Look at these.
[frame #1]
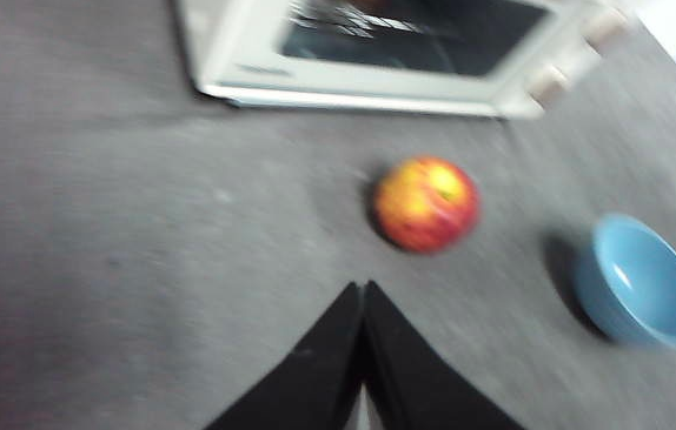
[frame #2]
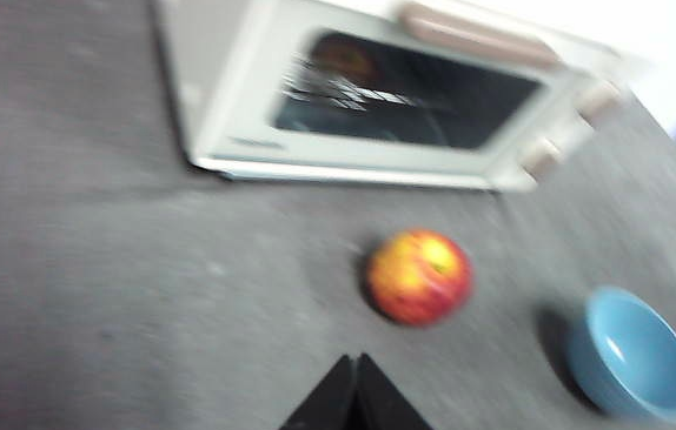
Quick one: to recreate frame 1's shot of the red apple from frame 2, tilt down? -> Yes.
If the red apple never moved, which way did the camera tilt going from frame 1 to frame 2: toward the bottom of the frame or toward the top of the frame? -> Toward the top of the frame.
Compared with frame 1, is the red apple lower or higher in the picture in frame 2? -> Lower.
